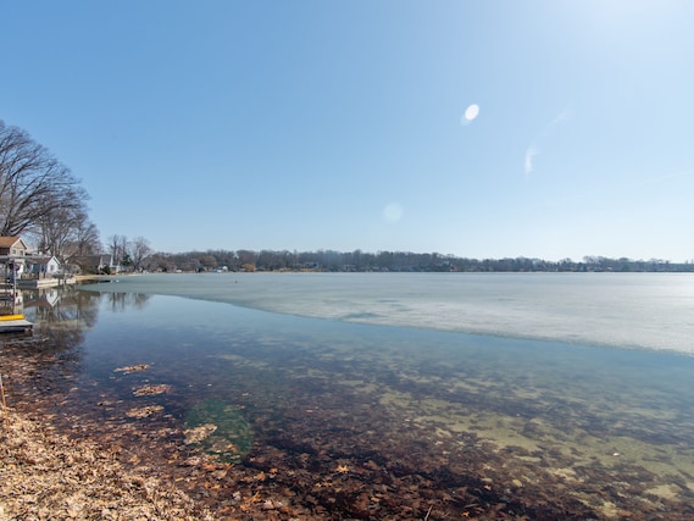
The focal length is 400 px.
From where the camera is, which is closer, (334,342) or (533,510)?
(533,510)

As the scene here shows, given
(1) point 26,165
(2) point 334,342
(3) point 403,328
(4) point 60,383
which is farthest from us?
(1) point 26,165

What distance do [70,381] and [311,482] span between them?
5821 millimetres

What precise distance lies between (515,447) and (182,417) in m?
4.45

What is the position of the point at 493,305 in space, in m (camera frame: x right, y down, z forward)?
(7.85, 2.44, 21.08)

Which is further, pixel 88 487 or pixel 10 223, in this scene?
pixel 10 223

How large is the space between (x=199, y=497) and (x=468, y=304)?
785 inches

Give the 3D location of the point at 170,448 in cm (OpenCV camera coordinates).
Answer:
(-203, 217, 468)

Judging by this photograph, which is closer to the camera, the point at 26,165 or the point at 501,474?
the point at 501,474

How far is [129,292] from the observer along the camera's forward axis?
108ft

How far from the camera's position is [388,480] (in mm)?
4085

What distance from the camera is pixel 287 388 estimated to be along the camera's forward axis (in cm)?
718

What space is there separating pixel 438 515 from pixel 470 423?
7.55 ft

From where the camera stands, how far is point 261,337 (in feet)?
40.7

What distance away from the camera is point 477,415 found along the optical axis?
19.3ft

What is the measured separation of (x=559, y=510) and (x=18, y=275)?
46.4 metres

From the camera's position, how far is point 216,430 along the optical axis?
5.27 m

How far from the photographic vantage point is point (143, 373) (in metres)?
8.11

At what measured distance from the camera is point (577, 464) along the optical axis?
441cm

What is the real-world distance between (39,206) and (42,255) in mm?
9043

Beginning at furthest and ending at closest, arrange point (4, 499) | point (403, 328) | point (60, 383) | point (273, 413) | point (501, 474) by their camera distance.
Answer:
point (403, 328) → point (60, 383) → point (273, 413) → point (501, 474) → point (4, 499)

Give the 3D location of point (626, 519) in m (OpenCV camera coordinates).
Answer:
(2.46, 2.28, 3.43)

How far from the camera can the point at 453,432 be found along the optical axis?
17.3 feet
